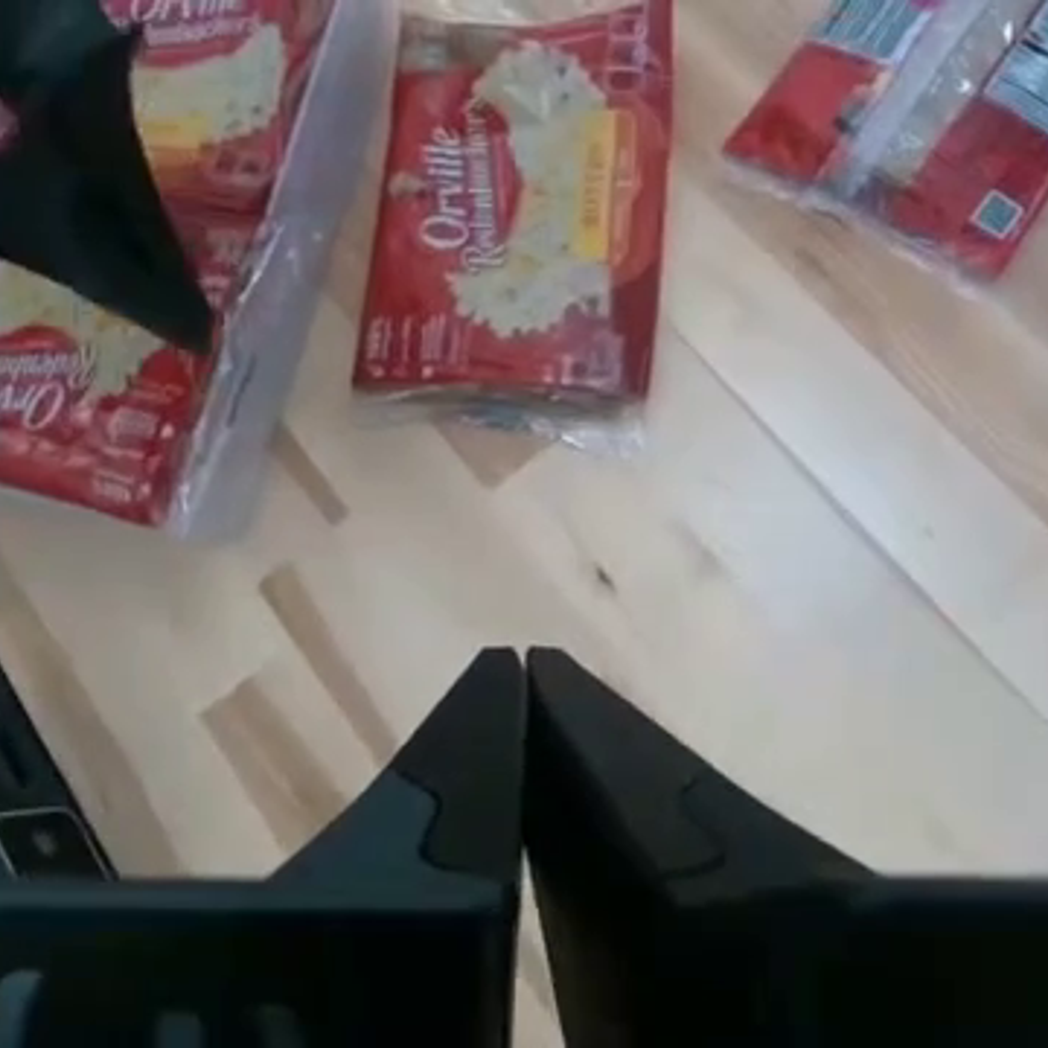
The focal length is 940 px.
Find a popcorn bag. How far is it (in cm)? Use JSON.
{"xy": [516, 251], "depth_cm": 34.9}
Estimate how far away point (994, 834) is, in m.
0.28
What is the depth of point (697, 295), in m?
0.36
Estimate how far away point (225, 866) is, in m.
0.34
